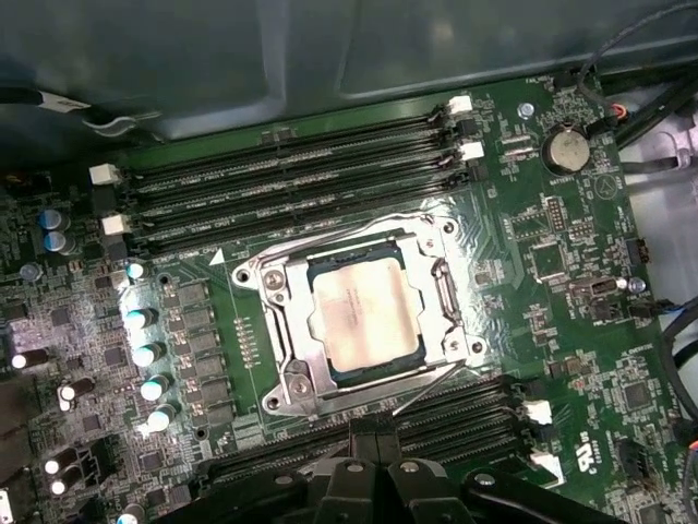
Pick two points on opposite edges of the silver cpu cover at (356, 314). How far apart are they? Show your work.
True span ≈ 8.3 cm
Edges: (270, 336), (454, 290)
Span in pixels = √((454 - 270)² + (336 - 290)²) = 190 px
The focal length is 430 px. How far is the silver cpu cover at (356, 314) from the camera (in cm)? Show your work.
Distance from the camera = focal length · true span / span in pixels = 430 · 8.3 / 190 = 18.8 cm
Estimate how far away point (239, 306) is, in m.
0.184
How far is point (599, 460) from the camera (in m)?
0.204
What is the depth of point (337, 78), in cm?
16.9
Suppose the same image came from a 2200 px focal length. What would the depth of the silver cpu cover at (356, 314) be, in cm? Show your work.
Distance from the camera = focal length · true span / span in pixels = 2200 · 8.3 / 190 = 96.1 cm
